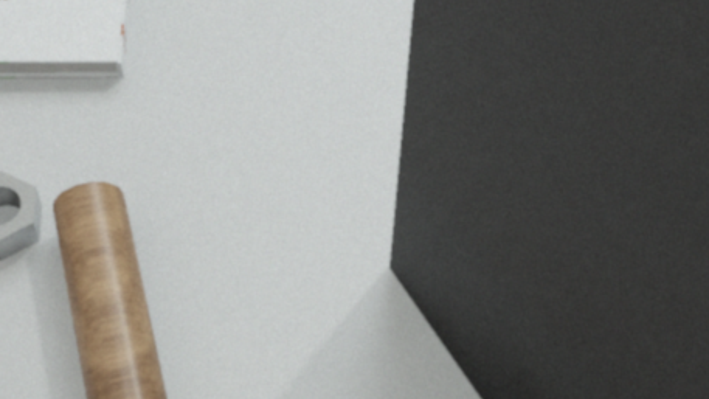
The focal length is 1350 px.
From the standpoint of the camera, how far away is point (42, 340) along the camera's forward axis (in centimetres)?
48.0

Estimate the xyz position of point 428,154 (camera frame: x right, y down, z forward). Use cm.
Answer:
(2.2, -1.4, 40.9)

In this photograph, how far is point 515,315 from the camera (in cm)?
40.5

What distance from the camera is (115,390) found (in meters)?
0.444

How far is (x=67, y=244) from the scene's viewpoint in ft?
1.560

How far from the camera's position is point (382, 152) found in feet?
1.716

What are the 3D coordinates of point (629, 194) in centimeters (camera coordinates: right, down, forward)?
(6.3, -0.1, 30.7)

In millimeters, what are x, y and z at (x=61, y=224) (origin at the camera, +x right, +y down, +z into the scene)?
(-101, 8, 481)

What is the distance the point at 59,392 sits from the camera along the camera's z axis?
47.1 cm

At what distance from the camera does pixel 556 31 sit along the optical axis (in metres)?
0.302

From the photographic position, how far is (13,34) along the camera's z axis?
1.753 ft

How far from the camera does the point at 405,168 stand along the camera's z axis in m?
0.433

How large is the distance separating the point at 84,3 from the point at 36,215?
95 millimetres
